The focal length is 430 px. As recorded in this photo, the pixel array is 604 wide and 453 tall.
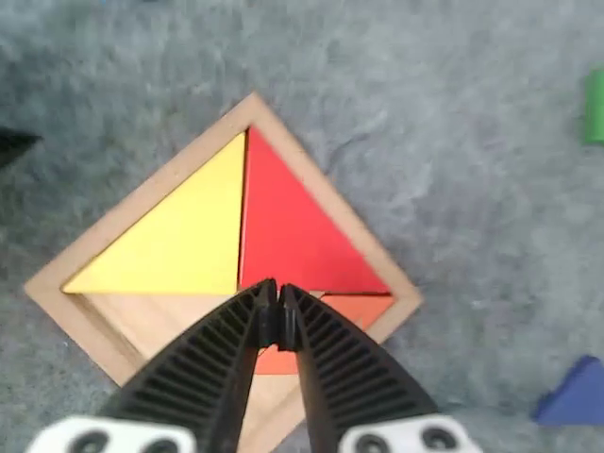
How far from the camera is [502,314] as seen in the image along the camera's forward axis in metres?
0.216

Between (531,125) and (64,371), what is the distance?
0.807 feet

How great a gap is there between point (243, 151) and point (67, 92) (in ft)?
0.251

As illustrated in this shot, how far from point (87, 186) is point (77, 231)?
1.9 cm

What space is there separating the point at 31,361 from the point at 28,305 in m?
0.024

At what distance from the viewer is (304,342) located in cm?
10.2

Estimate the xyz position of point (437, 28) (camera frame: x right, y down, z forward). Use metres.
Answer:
(0.067, -0.093, 0.207)

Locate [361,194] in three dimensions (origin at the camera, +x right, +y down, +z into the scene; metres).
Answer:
(0.031, -0.013, 0.202)

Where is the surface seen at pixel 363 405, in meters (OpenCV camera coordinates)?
(0.013, 0.036, 0.083)

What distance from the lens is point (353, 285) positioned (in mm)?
192

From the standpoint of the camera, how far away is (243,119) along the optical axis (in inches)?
7.16

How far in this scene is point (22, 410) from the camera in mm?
178

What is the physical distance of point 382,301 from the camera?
0.195 metres

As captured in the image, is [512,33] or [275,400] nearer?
[275,400]

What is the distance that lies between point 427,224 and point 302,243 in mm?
65

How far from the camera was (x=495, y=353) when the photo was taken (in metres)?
0.216

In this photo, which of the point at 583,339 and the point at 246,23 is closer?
the point at 246,23

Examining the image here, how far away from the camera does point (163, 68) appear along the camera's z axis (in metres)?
0.185

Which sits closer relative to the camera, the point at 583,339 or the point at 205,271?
the point at 205,271

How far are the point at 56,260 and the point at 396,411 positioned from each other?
0.485 ft

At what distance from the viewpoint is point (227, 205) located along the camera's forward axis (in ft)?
0.594
